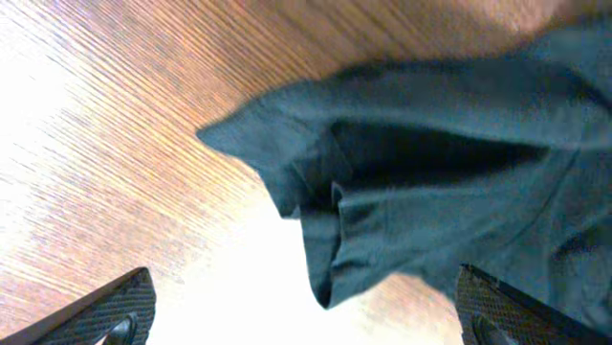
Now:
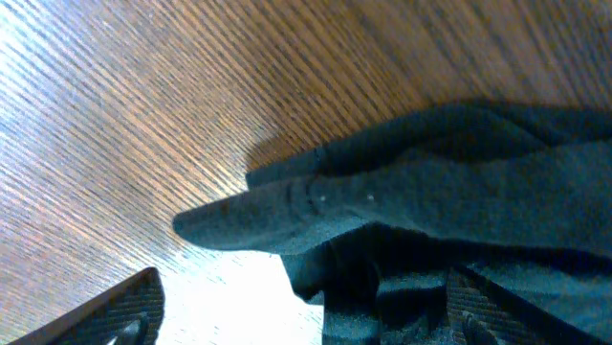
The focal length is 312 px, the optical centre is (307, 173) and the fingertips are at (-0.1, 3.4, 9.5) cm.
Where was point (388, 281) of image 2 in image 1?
[349, 197]
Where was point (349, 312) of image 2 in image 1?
[318, 217]
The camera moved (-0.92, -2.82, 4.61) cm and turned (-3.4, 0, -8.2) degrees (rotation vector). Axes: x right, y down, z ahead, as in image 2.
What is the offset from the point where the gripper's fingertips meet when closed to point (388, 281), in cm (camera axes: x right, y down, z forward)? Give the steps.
Same point in image 1: (349, 197)
Lens distortion: small
Corrected for the turn = (349, 197) rotated by (3.4, 0, 8.2) degrees = (346, 184)
Parallax in y = 184 − 281 = -97 px
Pixels from centre = 184 − 173 = 11 px
Depth = (focal length × move down − pixels from centre × move ahead) ÷ parallax = (312 × (-2.82) − 11 × 4.61) ÷ (-97) = (-879.84 − 50.71) ÷ (-97) = -930.55 ÷ (-97) = 9.6 cm
Right of the camera = (x − centre x) × depth ÷ focal length = (388 − 307) × 9.6 ÷ 312 = 2.5 cm
Down from the camera = (y − centre y) × depth ÷ focal length = (281 − 173) × 9.6 ÷ 312 = 3.3 cm
From the fingertips = (right, down, depth) − fingertips = (2.5, 3.3, 9.6) − (-0.1, 3.4, 9.5) = (2.6, -0.1, 0.1) cm
Would closing now pinch that exact spot? maybe
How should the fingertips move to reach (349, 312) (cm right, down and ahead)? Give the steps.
Same point in image 1: (318, 217)
Lens distortion: small
Corrected for the turn = (318, 217) rotated by (3.4, 0, 8.2) degrees = (313, 199)
Parallax in y = 199 − 312 = -113 px
Pixels from centre = 199 − 173 = 26 px
Depth = (focal length × move down − pixels from centre × move ahead) ÷ parallax = (312 × (-2.82) − 26 × 4.61) ÷ (-113) = (-879.84 − 119.86) ÷ (-113) = -999.7 ÷ (-113) = 8.8 cm
Right of the camera = (x − centre x) × depth ÷ focal length = (349 − 307) × 8.8 ÷ 312 = 1.2 cm
Down from the camera = (y − centre y) × depth ÷ focal length = (312 − 173) × 8.8 ÷ 312 = 3.9 cm
From the fingertips = (right, down, depth) − fingertips = (1.2, 3.9, 8.8) − (-0.1, 3.4, 9.5) = (1.3, 0.5, -0.7) cm
Would closing now pinch that exact spot? yes
